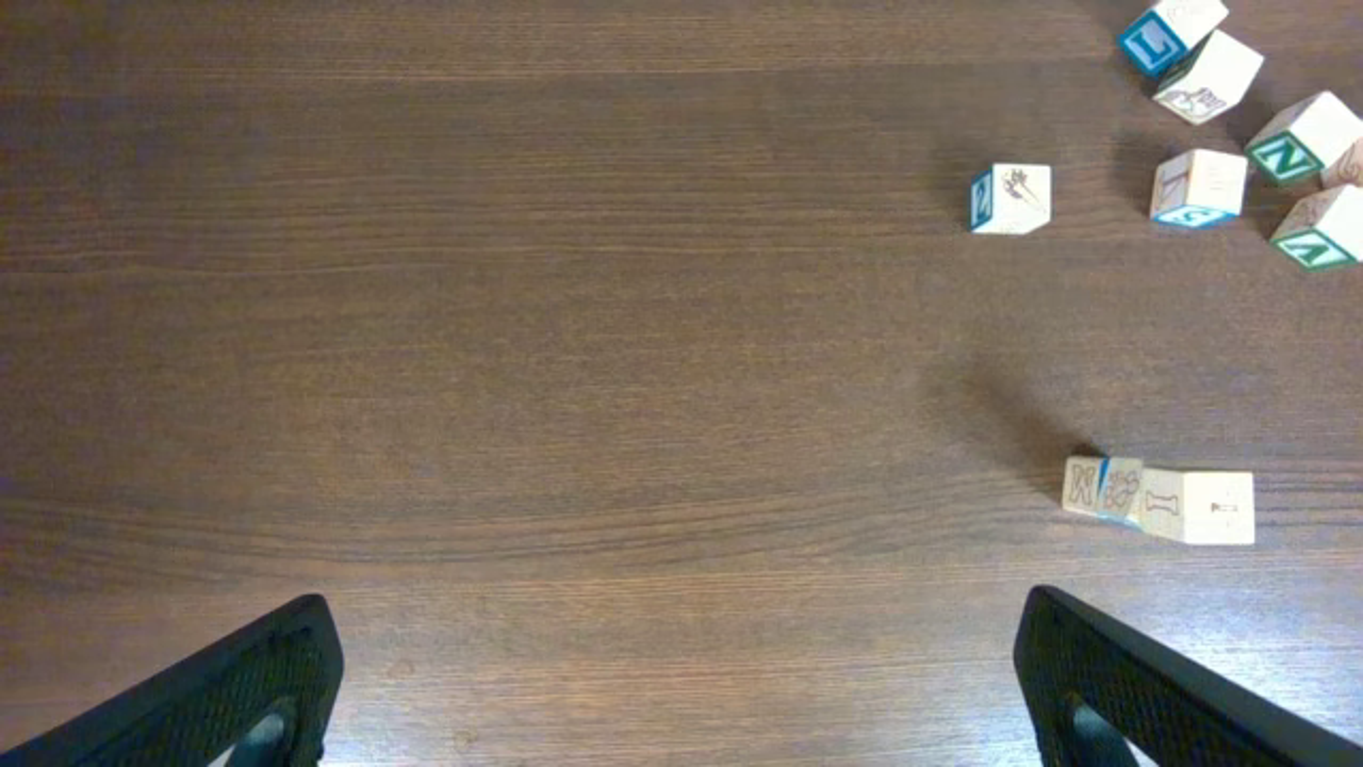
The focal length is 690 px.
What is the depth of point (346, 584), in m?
0.374
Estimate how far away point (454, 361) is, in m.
0.381
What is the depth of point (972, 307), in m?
0.388
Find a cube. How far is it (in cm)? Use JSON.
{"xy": [1010, 190], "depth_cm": 36.0}
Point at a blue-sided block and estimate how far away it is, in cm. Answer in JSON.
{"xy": [1153, 45], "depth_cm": 38.1}
